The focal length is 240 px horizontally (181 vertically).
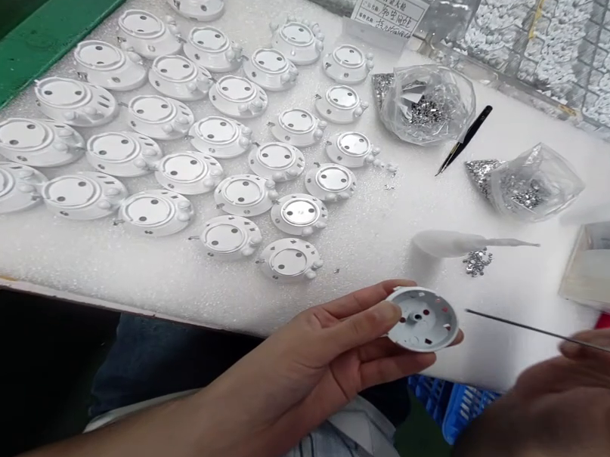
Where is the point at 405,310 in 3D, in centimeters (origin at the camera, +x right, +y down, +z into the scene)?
(6.2, 6.8, 14.3)

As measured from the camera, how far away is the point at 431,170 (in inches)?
8.33

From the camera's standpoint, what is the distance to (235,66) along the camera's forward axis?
8.25 inches

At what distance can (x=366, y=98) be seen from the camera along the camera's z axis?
21.7 centimetres

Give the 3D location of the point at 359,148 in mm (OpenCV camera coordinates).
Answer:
(45, -88, 192)

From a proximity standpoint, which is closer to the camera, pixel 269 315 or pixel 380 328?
pixel 380 328

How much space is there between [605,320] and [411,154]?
11.56 inches

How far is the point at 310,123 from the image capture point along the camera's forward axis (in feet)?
0.63

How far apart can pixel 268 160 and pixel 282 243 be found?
83 millimetres

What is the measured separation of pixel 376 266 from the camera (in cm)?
19.7

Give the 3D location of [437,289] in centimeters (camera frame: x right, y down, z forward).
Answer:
(11.6, 7.1, 19.5)

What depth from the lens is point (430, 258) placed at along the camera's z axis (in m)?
0.20

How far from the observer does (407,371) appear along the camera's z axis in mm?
127

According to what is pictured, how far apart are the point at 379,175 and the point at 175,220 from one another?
0.17 meters

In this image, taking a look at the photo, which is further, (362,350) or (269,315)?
(269,315)

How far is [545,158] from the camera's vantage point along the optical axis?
174 millimetres

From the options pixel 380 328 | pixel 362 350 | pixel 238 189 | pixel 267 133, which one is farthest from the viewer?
pixel 267 133

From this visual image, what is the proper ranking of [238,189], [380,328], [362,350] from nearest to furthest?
[380,328] → [362,350] → [238,189]

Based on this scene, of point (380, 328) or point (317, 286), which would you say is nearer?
point (380, 328)

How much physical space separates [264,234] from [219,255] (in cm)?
3.7

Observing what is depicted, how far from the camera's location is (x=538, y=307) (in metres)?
0.20

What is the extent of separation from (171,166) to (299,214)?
0.10m

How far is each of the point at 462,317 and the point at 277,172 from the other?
0.23 m
